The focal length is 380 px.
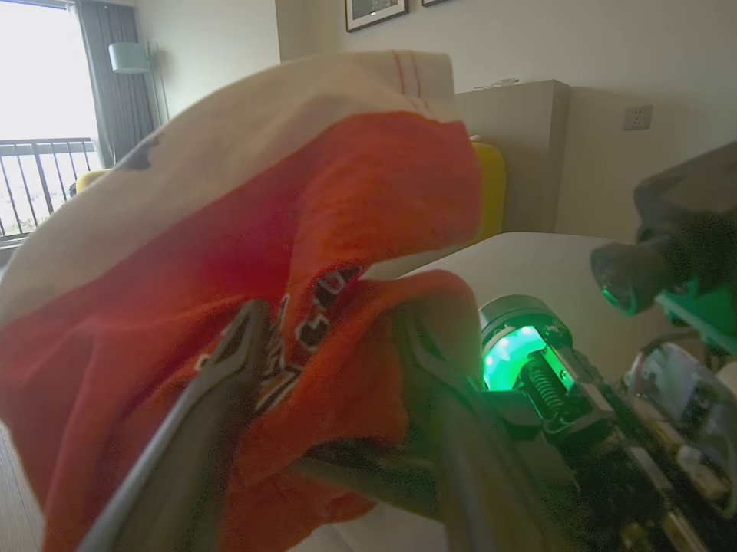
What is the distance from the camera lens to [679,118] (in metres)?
1.413

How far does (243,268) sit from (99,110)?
3.759 m

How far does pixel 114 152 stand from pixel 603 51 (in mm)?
3444

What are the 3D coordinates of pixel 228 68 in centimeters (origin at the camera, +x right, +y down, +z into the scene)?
(-95.0, -141.0, 243.0)

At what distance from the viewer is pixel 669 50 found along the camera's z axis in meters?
1.370

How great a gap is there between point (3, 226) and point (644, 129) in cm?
410.5

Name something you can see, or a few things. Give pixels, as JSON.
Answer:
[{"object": "printed chest", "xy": [304, 323]}]

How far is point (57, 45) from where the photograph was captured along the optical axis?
266.1 cm

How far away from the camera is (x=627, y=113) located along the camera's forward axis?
4.926 feet

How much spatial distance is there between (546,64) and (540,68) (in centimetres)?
2.9

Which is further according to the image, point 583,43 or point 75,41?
point 75,41

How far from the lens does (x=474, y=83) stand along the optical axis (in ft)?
5.974

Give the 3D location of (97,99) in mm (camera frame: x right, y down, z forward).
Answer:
(-2212, -1445, 2820)

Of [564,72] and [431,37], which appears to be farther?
[431,37]

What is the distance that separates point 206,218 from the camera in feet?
0.309

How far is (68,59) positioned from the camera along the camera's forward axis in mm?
2737

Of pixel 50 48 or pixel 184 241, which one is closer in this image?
pixel 184 241

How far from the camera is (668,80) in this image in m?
1.396
